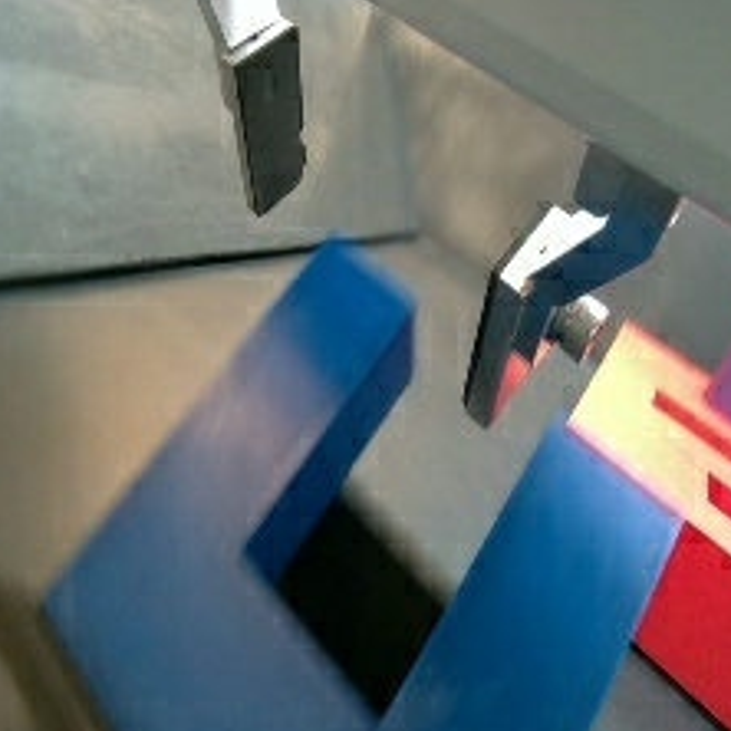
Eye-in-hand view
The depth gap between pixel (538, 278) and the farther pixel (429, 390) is 9.1 inches.
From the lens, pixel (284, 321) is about 5.2 inches away.
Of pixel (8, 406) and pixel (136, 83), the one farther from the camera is pixel (136, 83).
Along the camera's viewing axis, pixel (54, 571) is 5.8 inches out.
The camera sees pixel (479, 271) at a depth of 22.3 inches.
